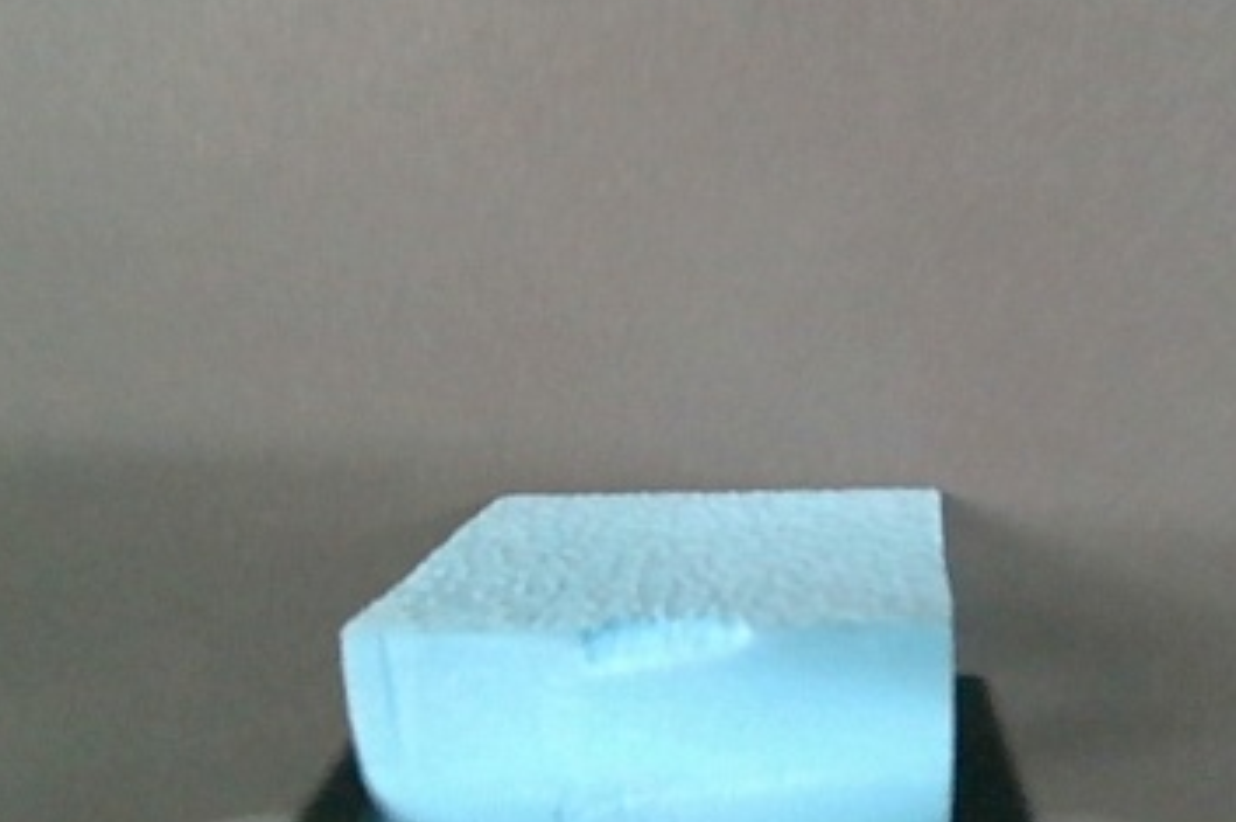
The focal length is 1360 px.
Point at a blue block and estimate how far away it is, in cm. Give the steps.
Location: (649, 718)
Edges: (379, 804), (947, 804)
Apparent size = 947 - 379 = 568 px
Actual size: about 5.4 cm
Distance = focal length * actual size / apparent size = 1360 * 5.4 / 568 = 12.9 cm
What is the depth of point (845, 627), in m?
0.124
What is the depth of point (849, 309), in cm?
17.8
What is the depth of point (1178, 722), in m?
0.177
